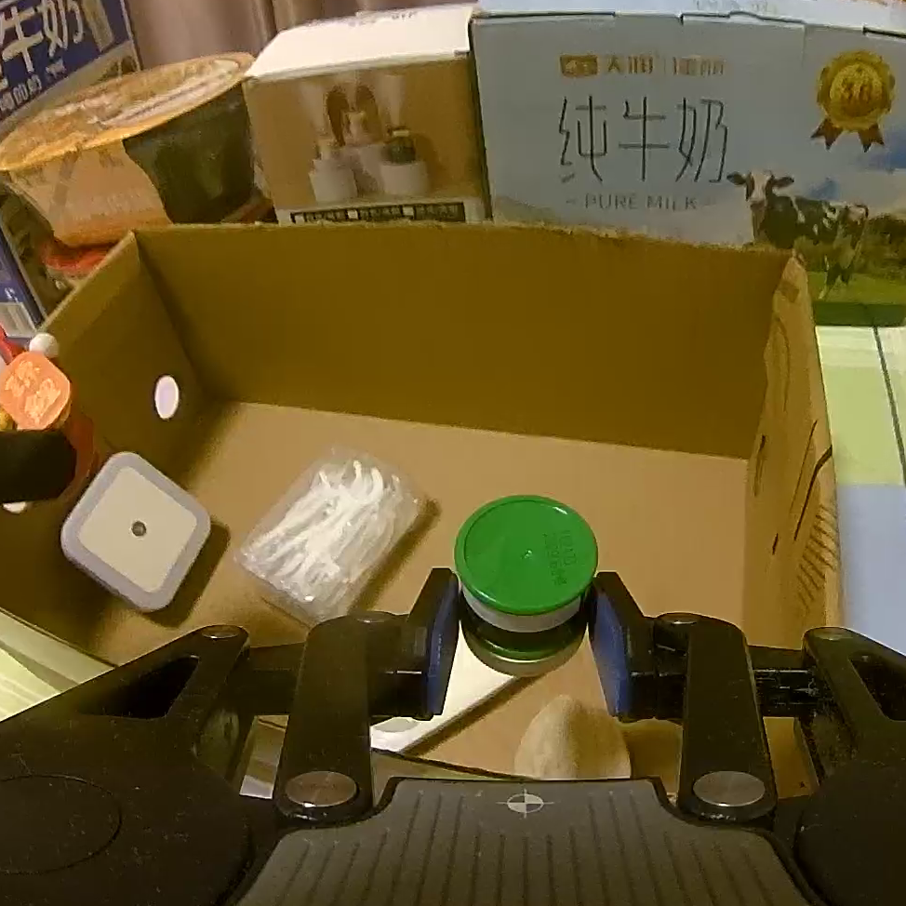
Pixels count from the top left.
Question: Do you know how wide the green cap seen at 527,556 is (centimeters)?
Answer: About 2.6cm, judging by the image.

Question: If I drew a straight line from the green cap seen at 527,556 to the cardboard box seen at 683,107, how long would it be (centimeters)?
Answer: I get 28.2cm.

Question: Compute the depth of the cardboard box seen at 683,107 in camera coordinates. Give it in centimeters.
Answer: It's roughly 32.4cm from the lens.

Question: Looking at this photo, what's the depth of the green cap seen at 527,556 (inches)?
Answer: That's 5.0in.

